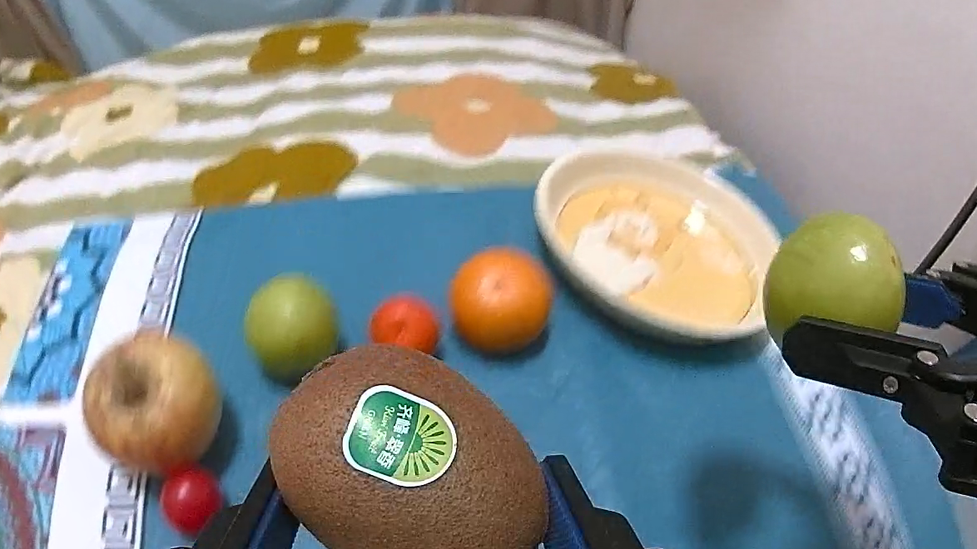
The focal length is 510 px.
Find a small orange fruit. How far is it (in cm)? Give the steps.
Pixel: (499, 287)
Edges: (501, 246), (501, 354)
Apparent span = 354 - 246 = 108 px
Actual span: about 6.1 cm
Depth = focal length * actual span / apparent span = 510 * 6.1 / 108 = 28.8 cm
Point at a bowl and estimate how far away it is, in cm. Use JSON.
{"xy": [573, 175], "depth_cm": 37.7}
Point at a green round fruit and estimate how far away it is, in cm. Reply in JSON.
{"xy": [837, 268], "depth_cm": 11.3}
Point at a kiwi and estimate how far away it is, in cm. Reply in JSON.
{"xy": [393, 456], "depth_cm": 9.3}
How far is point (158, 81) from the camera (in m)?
0.93
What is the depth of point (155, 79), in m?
0.94
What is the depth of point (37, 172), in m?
0.76
